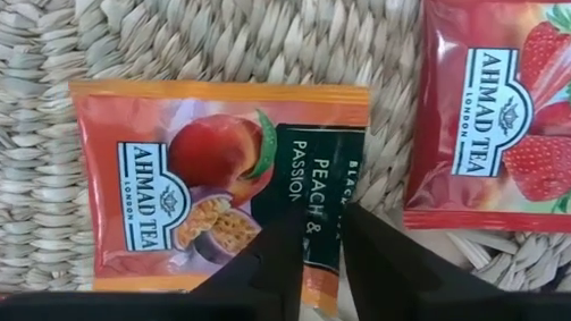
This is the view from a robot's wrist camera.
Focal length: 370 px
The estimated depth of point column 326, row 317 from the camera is 12.0 cm.
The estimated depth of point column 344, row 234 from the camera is 10.0 cm.
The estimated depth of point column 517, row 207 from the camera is 10.4 cm.
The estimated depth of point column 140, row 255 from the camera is 11.7 cm.
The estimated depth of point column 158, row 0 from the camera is 9.9 cm.
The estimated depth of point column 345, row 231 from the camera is 9.9 cm.
